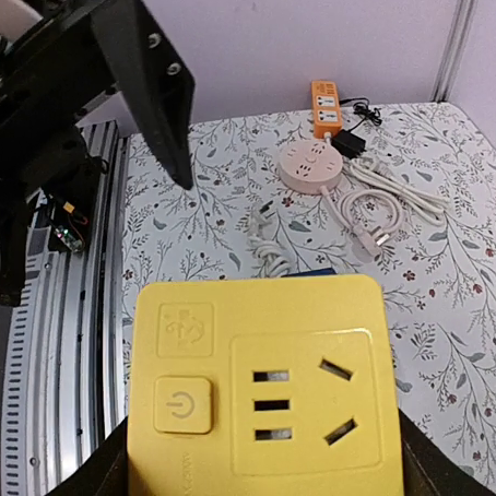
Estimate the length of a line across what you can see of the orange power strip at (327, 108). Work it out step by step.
Actual size ≈ 5.0 cm
Opposite edges: (313, 110), (340, 108)
Size in the image = √((340 - 313)² + (110 - 108)²) = 27 px
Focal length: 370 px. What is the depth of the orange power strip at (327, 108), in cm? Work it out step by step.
Depth = focal length · actual size / size in the image = 370 · 5.0 / 27 = 68.5 cm
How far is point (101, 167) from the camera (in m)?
0.606
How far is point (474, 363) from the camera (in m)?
0.391
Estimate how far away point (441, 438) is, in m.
0.339
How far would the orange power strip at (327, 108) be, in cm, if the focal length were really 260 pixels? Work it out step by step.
Depth = focal length · actual size / size in the image = 260 · 5.0 / 27 = 48.1 cm
